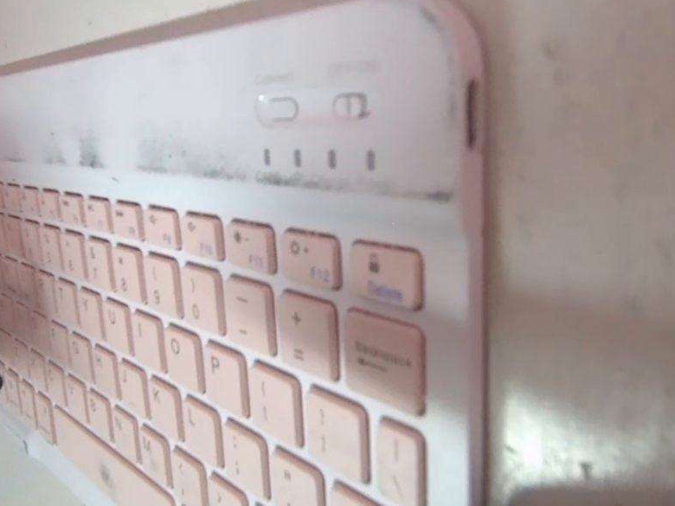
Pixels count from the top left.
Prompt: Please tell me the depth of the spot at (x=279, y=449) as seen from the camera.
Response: About 0.133 meters.

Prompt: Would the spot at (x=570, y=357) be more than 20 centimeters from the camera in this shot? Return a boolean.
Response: False

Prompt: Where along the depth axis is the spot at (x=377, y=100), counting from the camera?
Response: About 0.096 meters.

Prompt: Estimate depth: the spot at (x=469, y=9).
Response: About 0.088 meters.

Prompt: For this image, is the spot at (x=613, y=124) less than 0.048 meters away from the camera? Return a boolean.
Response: False

